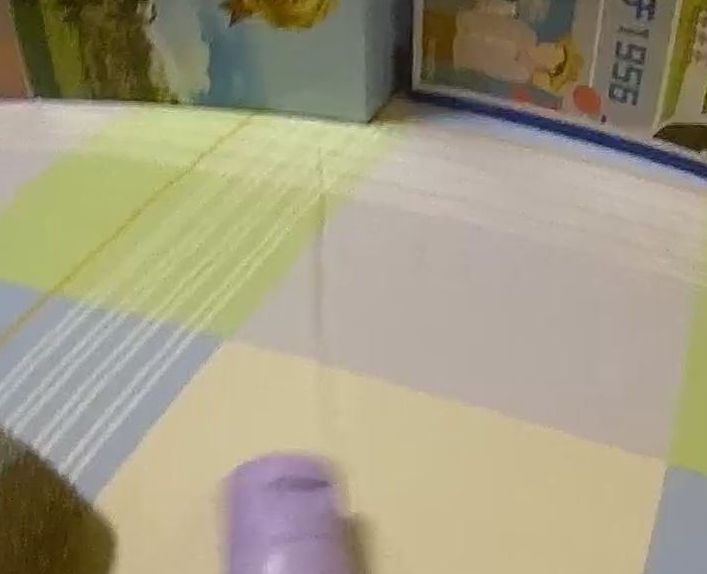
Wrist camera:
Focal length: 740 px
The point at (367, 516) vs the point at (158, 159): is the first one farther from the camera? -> No.
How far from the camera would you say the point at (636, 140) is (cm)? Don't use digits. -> Thirty-four centimetres.
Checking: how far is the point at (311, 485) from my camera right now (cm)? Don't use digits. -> Fourteen centimetres.
